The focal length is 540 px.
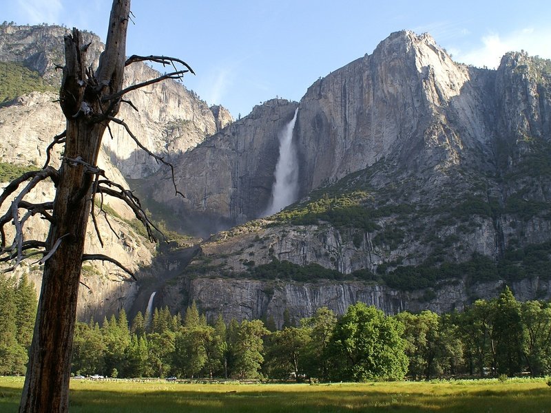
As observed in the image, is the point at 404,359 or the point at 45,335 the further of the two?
the point at 404,359

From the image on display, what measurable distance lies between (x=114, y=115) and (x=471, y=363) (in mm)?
78482

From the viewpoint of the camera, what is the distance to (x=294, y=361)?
79511mm

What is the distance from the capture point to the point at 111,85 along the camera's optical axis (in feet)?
28.4

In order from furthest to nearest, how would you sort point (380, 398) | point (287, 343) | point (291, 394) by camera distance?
1. point (287, 343)
2. point (291, 394)
3. point (380, 398)

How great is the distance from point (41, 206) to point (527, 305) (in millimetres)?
71311

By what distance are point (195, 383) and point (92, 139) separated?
57.2 m

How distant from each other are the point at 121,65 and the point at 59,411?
5153mm

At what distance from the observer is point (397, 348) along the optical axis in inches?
2364

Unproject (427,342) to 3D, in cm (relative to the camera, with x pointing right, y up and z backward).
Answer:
(2228, -1995, -7827)

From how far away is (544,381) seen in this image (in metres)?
38.0

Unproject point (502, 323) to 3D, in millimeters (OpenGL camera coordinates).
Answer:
(27573, -14187, -64479)

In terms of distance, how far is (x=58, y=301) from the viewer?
7515 mm

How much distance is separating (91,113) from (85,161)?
0.72 metres

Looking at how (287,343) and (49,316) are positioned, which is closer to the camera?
(49,316)

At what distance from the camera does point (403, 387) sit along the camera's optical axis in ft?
115

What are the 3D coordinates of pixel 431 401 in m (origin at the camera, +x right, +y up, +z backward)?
(6.38, -7.98, -21.80)

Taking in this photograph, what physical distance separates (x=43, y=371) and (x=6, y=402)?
63.2ft

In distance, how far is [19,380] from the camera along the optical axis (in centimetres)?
5287

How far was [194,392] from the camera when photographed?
34961 mm

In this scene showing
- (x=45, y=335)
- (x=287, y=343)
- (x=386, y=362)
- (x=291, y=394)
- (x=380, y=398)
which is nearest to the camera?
(x=45, y=335)

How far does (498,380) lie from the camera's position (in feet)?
141

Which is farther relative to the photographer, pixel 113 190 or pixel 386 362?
pixel 386 362
